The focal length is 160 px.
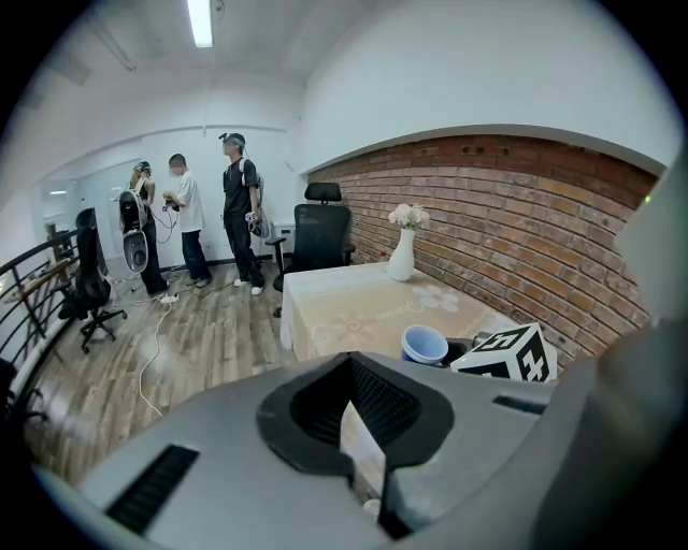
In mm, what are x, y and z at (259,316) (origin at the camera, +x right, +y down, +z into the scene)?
(-813, 409, 1410)

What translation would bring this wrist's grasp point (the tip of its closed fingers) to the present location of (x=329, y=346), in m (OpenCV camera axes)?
(-0.041, 0.097, 0.207)

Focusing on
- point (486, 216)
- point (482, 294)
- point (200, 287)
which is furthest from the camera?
point (200, 287)

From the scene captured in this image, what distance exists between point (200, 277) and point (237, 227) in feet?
3.078

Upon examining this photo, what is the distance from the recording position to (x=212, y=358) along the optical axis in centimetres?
91.9

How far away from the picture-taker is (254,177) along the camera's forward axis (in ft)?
4.479

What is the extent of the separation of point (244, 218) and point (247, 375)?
1.476m

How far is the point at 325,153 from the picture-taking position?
1.435 m

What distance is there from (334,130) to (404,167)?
0.884 m

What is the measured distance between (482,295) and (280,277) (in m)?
1.258

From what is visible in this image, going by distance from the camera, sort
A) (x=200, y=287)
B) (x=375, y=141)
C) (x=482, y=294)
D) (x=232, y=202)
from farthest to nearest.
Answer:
(x=200, y=287)
(x=232, y=202)
(x=375, y=141)
(x=482, y=294)

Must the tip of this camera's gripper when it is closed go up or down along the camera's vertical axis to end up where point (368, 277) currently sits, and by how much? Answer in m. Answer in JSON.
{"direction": "up", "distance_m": 0.036}

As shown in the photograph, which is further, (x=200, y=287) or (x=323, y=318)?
(x=200, y=287)

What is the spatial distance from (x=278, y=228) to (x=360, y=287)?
5.143 feet

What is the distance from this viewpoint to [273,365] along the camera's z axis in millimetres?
987

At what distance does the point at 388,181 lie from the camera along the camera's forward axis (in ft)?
3.331

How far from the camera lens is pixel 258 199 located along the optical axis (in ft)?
5.106

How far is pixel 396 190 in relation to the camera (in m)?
0.978

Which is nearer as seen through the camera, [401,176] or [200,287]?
[401,176]

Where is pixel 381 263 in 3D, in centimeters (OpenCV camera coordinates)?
(17.7, -4.8, 79.3)

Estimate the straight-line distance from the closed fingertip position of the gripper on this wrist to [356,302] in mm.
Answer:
363

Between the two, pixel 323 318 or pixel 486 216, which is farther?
pixel 486 216

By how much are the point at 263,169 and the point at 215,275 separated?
1.751 meters

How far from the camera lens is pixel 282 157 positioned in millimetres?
2134

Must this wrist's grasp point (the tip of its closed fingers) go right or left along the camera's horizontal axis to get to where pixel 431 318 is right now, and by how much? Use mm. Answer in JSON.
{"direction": "right", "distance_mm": 238}

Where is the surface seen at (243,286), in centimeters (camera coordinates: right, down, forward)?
(-128.0, 16.3, 184.5)

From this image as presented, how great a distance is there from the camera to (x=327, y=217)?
4.619ft
